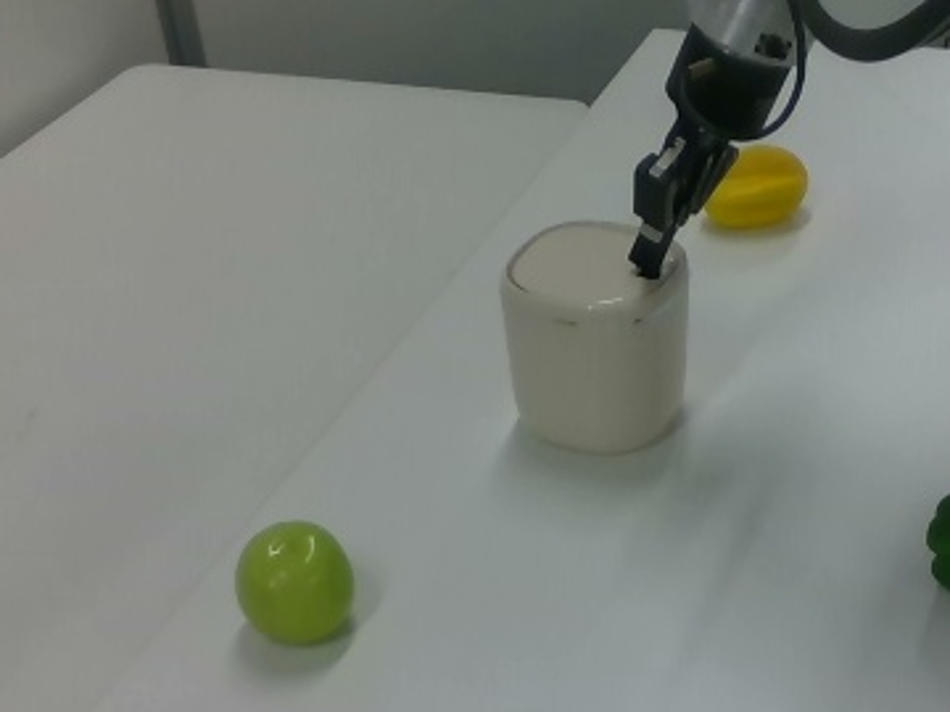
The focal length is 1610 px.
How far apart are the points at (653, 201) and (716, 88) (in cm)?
8.9
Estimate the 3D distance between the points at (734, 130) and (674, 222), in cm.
8.8
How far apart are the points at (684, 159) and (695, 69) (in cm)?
6.0
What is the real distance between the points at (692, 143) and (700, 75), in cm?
4.6
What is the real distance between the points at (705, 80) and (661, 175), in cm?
6.9
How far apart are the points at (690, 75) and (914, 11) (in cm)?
20.5
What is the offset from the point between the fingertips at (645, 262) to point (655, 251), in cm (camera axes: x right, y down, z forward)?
0.7, -0.6, -1.6
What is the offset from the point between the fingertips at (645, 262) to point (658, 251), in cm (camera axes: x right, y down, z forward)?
0.9, -0.5, -1.7
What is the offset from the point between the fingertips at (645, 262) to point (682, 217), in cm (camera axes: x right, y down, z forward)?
2.5, -2.9, -2.5
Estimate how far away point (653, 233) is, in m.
1.163
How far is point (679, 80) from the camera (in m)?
1.088
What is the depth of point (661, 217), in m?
1.121
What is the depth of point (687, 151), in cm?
109.3
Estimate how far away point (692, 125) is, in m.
1.088
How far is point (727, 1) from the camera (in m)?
1.041
